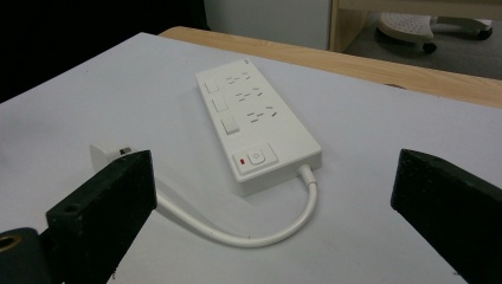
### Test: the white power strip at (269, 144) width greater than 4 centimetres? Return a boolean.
true

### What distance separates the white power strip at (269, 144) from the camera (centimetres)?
25 centimetres

